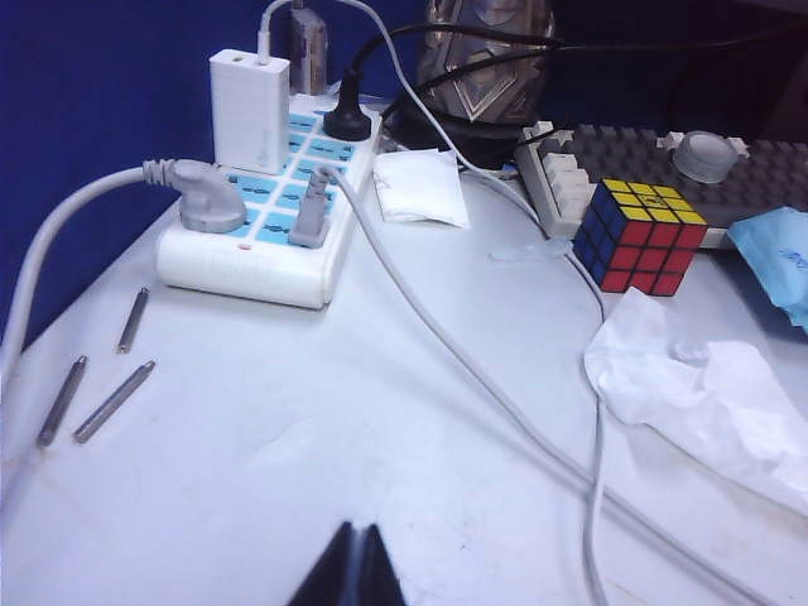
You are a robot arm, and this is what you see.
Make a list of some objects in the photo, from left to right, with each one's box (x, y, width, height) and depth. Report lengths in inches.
1. white cable: [0, 167, 145, 227], 10.0 in
2. metal rod: [37, 356, 50, 91], 9.8 in
3. metal rod: [73, 361, 82, 82], 10.4 in
4. metal rod: [117, 287, 32, 67], 11.8 in
5. gray power plug: [144, 159, 102, 75], 12.8 in
6. white power strip: [157, 95, 224, 214], 12.7 in
7. white power adapter: [210, 49, 79, 125], 14.4 in
8. gray power plug: [288, 170, 42, 79], 13.0 in
9. black power plug: [323, 69, 48, 72], 18.2 in
10. crumpled white tissue: [374, 149, 96, 78], 19.0 in
11. silver robot figure: [418, 0, 138, 125], 20.1 in
12. computer keyboard: [516, 125, 292, 124], 18.5 in
13. rubik's cube: [573, 179, 134, 116], 14.9 in
14. crumpled white tissue: [585, 288, 223, 227], 12.8 in
15. blue plastic packet: [727, 207, 81, 126], 16.2 in

